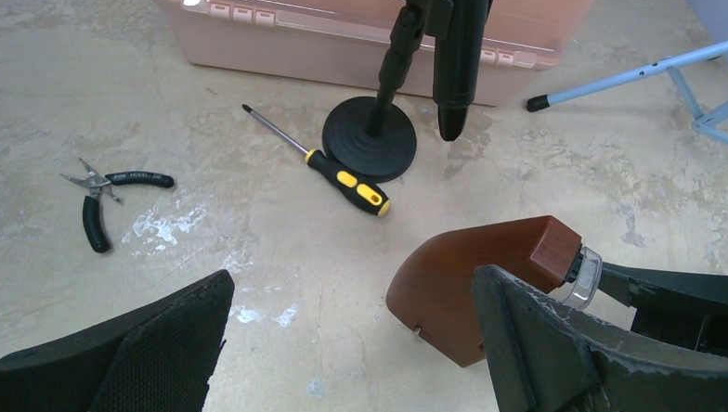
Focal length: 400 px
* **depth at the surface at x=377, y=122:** 423 mm.
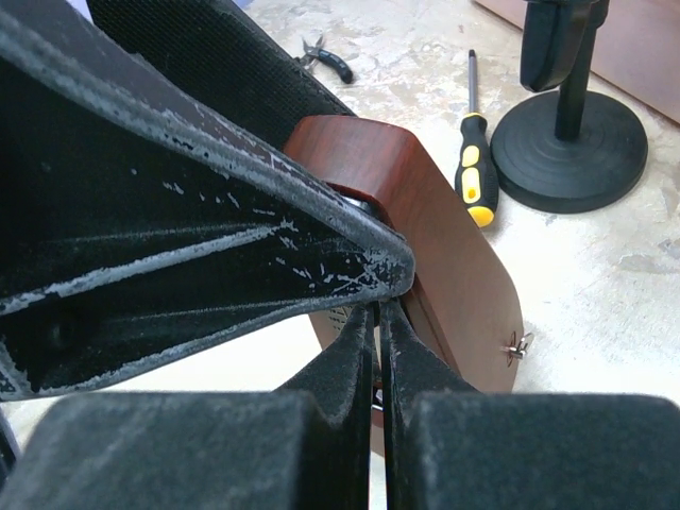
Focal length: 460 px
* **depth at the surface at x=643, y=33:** 281 mm.
